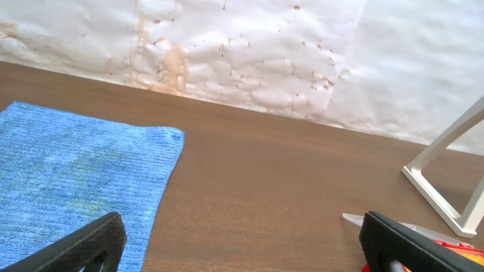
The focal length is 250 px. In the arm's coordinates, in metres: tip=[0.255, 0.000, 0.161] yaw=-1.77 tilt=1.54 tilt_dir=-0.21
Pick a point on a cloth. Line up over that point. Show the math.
Cloth: at (69, 181)
Where the gripper would land: below the picture
Gap right in the picture ≈ -0.188 m
Gap up in the picture ≈ 0.160 m
Picture right, in the arm's axes = (cos(yaw), sin(yaw)) = (cos(-1.77), sin(-1.77)) = (-0.198, -0.980)
Picture up, in the arm's axes = (-sin(yaw), cos(yaw)) = (0.980, -0.198)
Move = gap right × picture right + gap up × picture up = -0.188 × (-0.198, -0.980) + 0.160 × (0.980, -0.198) = (0.194, 0.153) m
Goal = tip + move = (0.255, 0.000) + (0.194, 0.153) = (0.449, 0.153) m
Distance to move = √(0.194² + 0.153²) = 0.247 m
Lined up before moving (within 0.02 m)? 0.247 ≥ 0.02, so no
